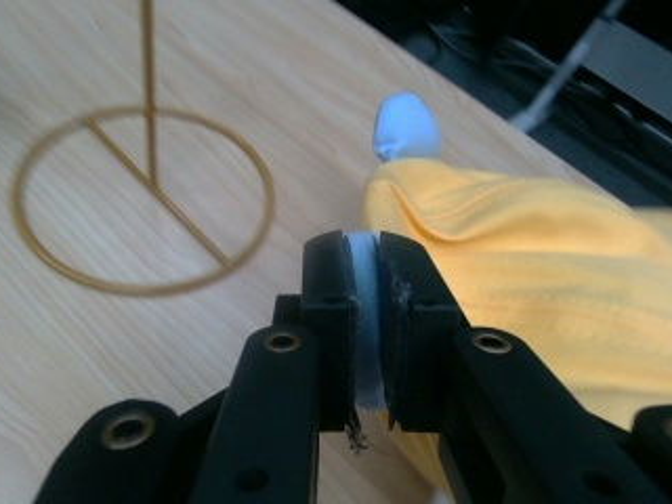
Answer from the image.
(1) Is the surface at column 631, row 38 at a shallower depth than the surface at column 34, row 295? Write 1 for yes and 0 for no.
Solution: 0
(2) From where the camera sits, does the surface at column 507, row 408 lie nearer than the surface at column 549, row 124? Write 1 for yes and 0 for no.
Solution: 1
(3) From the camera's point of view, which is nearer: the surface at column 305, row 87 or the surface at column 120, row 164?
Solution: surface at column 120, row 164
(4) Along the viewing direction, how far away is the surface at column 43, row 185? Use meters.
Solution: 0.274
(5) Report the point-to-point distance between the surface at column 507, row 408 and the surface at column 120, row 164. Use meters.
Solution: 0.303
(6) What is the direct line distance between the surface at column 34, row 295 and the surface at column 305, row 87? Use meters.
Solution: 0.275
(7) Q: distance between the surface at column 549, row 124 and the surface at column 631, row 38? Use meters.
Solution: 0.375
